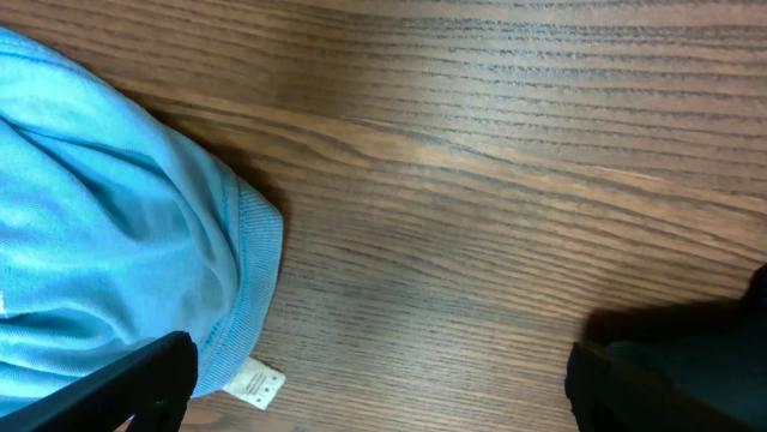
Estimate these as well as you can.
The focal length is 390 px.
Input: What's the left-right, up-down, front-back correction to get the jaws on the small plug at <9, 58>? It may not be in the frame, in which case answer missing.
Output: missing
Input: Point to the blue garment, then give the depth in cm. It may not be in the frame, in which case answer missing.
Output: <108, 216>, 15.7 cm
